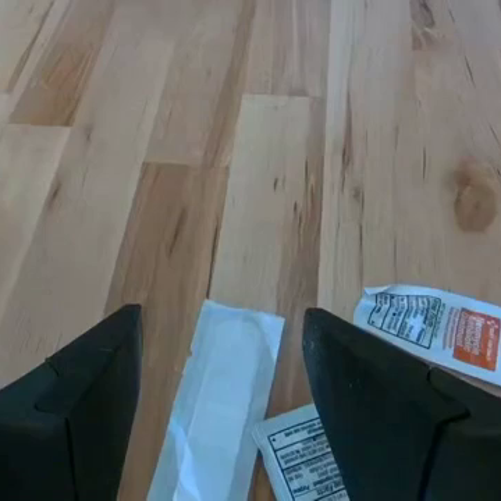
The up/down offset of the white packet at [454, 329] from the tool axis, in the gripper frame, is 31 millimetres down.
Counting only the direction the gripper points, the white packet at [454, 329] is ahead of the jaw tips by 57 millimetres.
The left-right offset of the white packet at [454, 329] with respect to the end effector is 92 millimetres to the right.
